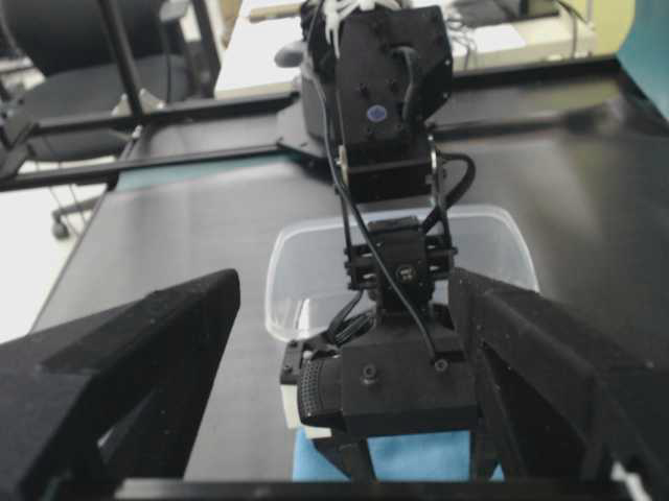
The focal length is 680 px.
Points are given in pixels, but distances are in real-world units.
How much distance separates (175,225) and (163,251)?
0.133 feet

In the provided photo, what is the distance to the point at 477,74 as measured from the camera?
0.841m

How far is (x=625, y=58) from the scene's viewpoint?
83.2 cm

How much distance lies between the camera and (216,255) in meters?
0.618

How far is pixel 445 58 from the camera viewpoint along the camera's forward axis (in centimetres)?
35.2

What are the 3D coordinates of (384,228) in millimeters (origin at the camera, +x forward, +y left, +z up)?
(334, -26, 16)

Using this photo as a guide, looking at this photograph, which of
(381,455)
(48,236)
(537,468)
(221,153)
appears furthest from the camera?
(48,236)

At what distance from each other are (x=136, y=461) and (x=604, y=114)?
0.746 metres

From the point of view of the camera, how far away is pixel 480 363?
0.439ft

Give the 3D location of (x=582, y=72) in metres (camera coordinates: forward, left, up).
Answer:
(0.837, -0.311, 0.232)

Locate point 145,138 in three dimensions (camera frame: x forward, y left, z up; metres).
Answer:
(0.820, 0.223, 0.148)

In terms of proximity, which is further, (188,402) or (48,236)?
(48,236)

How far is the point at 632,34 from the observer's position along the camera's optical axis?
80.7 centimetres

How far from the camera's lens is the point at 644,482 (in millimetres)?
77

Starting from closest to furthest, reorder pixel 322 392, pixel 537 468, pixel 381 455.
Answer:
pixel 537 468 → pixel 322 392 → pixel 381 455

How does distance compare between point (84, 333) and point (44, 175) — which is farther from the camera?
point (44, 175)

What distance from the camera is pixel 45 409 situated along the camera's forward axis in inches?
3.16

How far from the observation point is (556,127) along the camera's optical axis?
739 millimetres

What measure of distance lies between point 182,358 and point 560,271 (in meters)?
0.483

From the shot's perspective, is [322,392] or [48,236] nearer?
[322,392]

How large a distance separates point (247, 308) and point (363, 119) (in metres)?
0.253

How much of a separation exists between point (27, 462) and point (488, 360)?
0.275 ft
